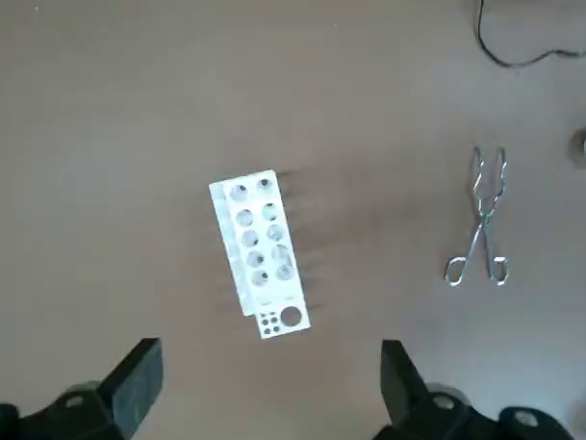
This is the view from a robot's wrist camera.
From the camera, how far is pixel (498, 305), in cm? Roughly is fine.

Roughly 64cm.

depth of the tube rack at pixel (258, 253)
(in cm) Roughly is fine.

Depth: 50cm.

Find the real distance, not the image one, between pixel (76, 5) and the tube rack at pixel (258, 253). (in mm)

Around 429mm, point to point.

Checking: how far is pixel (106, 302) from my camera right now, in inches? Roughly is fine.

It's about 23in away.

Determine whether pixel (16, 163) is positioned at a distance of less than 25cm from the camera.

No.

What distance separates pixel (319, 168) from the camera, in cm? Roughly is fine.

Approximately 58cm.

